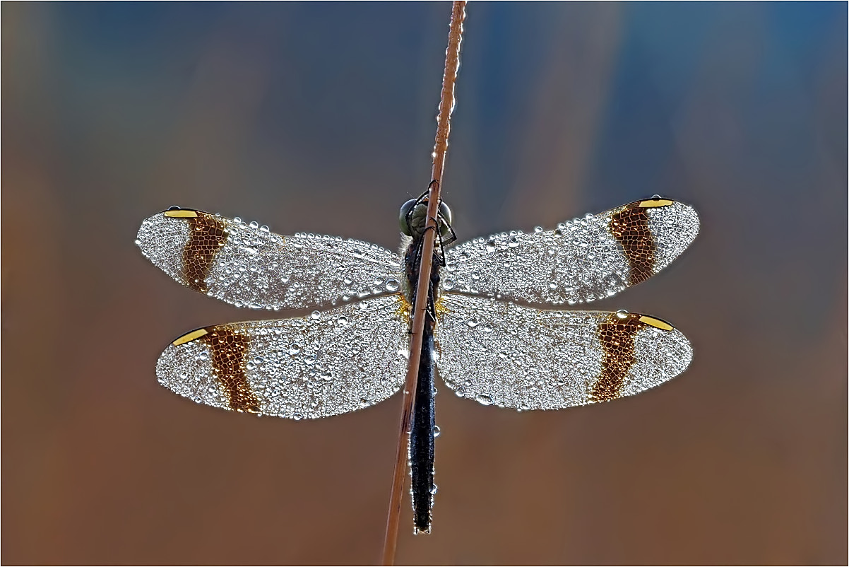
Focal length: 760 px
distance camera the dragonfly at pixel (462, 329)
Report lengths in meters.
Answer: ~0.072 m
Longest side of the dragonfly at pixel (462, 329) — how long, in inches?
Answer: ~1.9 in
